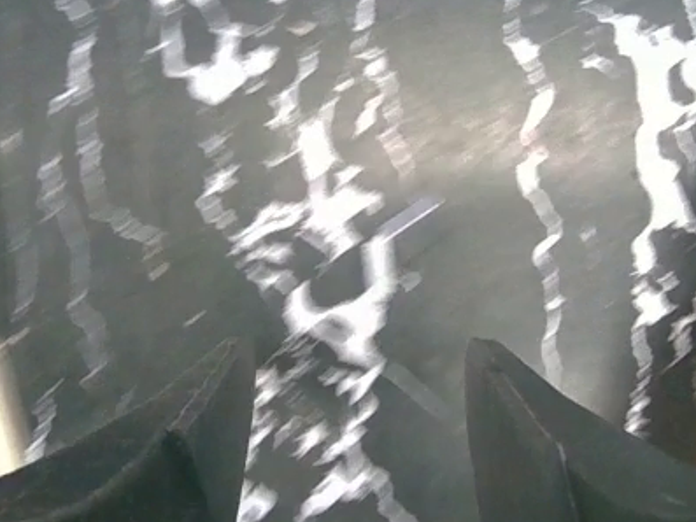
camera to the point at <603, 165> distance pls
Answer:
8.7 inches.
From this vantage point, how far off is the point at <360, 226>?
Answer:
The camera is 8.9 inches from the point at <360, 226>.
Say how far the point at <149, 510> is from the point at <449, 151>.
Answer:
It's about 6.3 inches.
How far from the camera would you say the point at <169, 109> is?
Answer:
8.9 inches from the camera.
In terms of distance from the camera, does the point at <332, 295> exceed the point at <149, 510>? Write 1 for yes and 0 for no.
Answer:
1
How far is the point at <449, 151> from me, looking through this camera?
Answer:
8.8 inches, roughly.
